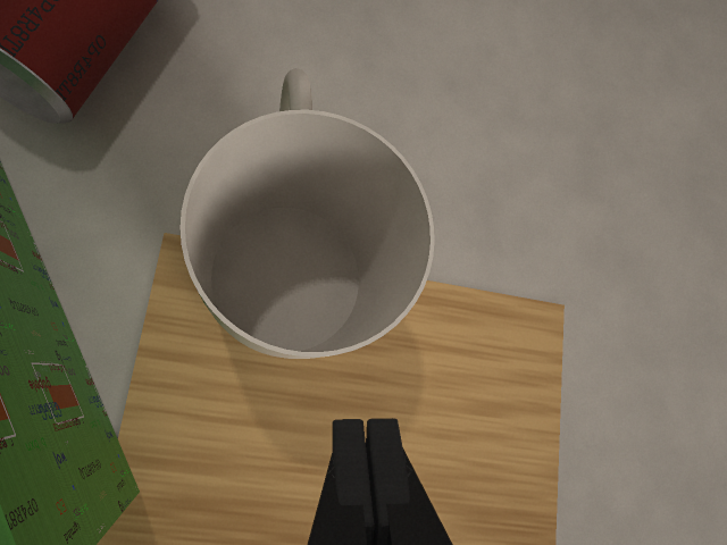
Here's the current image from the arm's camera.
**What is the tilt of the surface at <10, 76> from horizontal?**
89°

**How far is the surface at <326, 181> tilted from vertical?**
3°

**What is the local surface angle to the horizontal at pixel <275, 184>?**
86°

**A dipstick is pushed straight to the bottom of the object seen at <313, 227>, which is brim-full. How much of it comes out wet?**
10.2 cm

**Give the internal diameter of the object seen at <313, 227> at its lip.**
9.3 cm

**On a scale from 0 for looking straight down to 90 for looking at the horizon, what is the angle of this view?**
18°

